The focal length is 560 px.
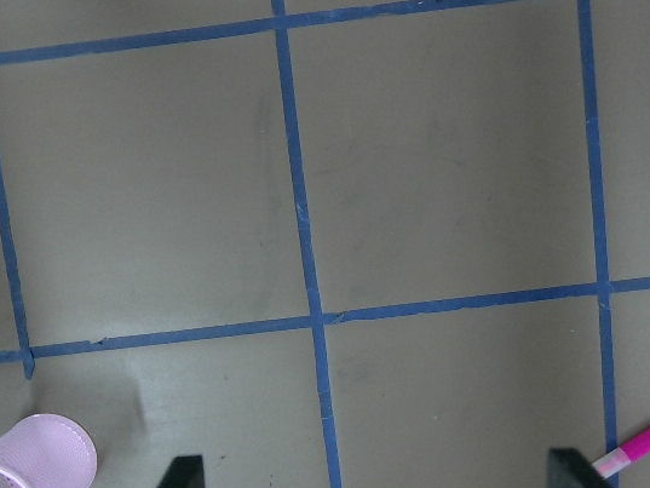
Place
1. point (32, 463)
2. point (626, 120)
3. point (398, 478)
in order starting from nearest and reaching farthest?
point (32, 463)
point (626, 120)
point (398, 478)

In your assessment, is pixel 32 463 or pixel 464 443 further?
pixel 464 443

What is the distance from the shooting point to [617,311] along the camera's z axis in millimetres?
464

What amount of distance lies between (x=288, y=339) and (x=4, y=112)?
294mm

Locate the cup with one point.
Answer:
[13,486]

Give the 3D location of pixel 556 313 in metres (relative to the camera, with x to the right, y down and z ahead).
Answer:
(0.192, 0.057, 0.465)

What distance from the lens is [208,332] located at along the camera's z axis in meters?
0.471

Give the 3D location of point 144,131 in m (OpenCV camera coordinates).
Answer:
(-0.145, -0.090, 0.457)

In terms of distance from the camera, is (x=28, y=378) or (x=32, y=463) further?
(x=28, y=378)

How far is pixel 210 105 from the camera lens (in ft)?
1.492

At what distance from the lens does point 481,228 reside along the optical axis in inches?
18.10

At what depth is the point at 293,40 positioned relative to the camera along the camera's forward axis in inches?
17.69

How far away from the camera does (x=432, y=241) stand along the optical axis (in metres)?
0.461

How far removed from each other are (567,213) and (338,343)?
0.215m

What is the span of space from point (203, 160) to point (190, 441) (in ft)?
0.783

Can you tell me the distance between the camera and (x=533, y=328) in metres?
0.466

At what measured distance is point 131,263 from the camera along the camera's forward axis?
46.7 centimetres

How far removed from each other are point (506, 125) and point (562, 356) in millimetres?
197
